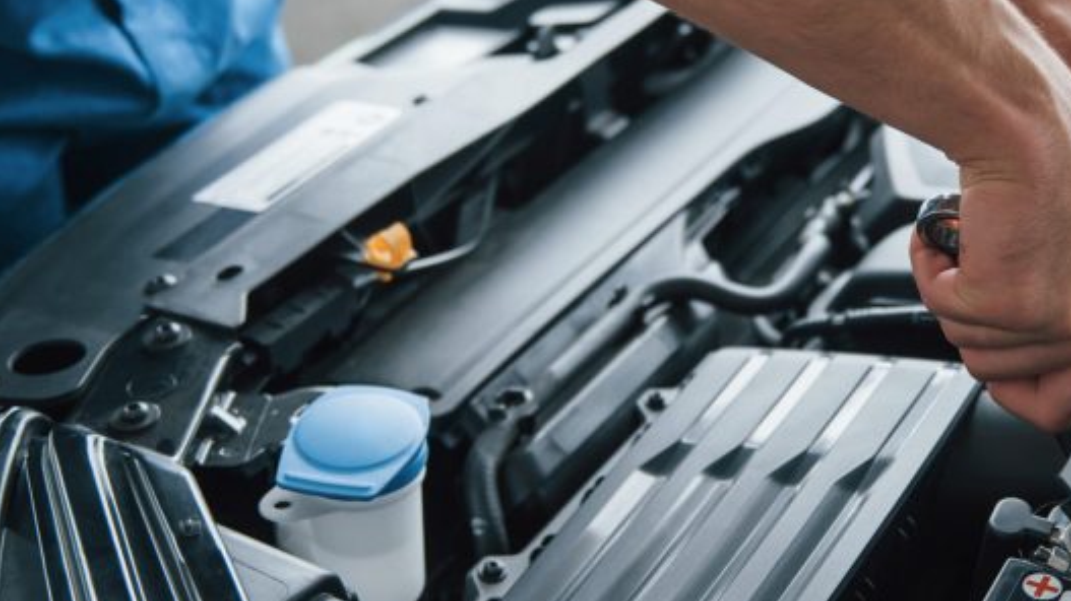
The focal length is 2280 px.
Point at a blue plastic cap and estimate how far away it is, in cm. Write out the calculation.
Position in the image: (356, 443)
Edge pixels: (275, 470), (427, 421)
Apparent size = sqrt((427 - 275)^2 + (470 - 421)^2) = 160 px
Actual size: about 7.0 cm
Depth = focal length * actual size / apparent size = 2280 * 7.0 / 160 = 99.8 cm
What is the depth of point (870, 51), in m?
0.964
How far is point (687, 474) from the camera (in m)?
1.075
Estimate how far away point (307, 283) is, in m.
1.189
